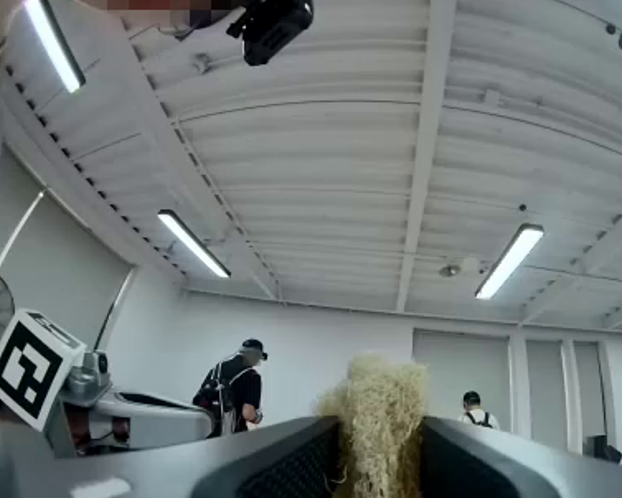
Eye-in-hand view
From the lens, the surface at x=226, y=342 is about 3.63 metres away.
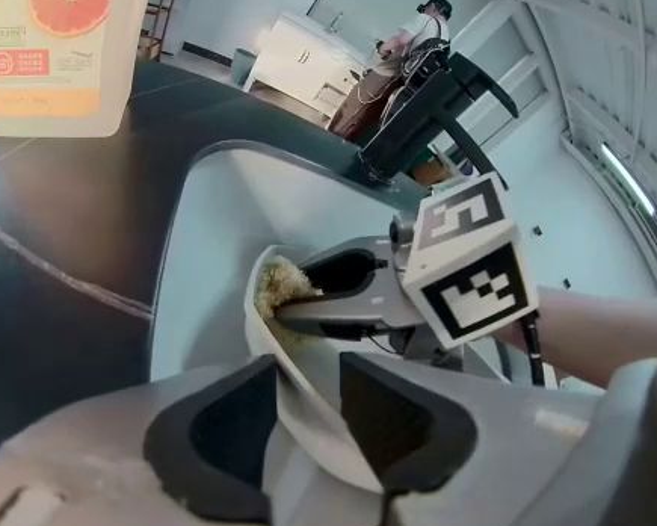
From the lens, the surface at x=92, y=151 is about 0.09 metres away.
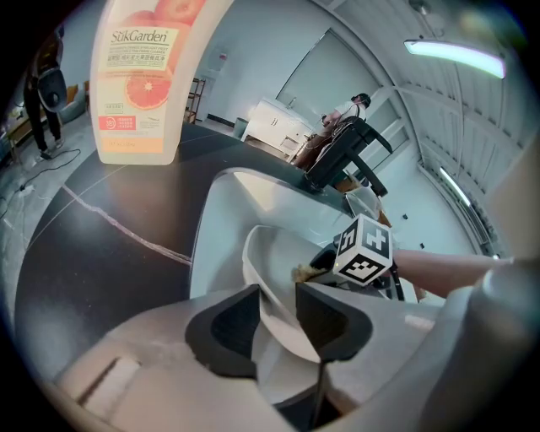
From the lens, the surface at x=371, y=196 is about 1.02 metres away.
